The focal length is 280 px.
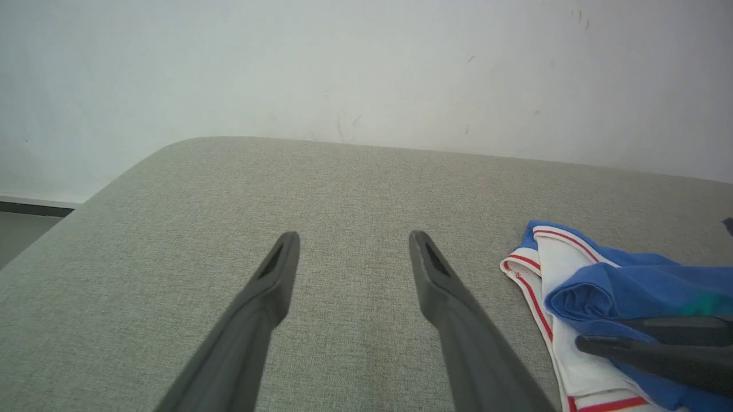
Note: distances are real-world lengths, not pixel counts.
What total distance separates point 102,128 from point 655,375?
98.5 centimetres

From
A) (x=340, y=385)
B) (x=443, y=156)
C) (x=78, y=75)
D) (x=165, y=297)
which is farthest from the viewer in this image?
(x=78, y=75)

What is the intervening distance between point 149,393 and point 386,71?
542mm

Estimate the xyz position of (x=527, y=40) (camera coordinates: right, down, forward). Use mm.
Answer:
(282, -276, 478)

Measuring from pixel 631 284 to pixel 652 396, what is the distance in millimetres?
75

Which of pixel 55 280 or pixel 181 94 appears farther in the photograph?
pixel 181 94

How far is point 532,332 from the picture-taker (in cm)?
20.2

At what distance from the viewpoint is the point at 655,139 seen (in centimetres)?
55.5

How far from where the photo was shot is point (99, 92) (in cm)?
60.7

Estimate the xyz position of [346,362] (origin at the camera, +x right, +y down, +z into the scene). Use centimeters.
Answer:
(-1.1, 10.7, 18.7)

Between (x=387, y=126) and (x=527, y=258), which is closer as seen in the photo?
(x=527, y=258)

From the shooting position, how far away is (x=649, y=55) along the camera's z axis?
468 mm

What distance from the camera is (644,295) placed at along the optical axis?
7.71 inches

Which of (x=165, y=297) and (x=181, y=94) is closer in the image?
(x=165, y=297)

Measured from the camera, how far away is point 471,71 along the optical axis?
1.701ft

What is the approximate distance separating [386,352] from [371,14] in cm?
51.0

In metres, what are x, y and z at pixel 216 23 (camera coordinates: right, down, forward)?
(-0.268, -0.325, 0.507)

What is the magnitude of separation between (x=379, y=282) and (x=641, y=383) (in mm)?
170

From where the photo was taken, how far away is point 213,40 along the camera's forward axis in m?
0.53

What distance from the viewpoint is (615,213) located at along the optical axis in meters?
0.32

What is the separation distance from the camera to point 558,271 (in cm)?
21.7

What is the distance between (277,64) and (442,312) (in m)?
0.58

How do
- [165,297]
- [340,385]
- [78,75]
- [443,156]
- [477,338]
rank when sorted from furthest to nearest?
[78,75], [443,156], [165,297], [340,385], [477,338]
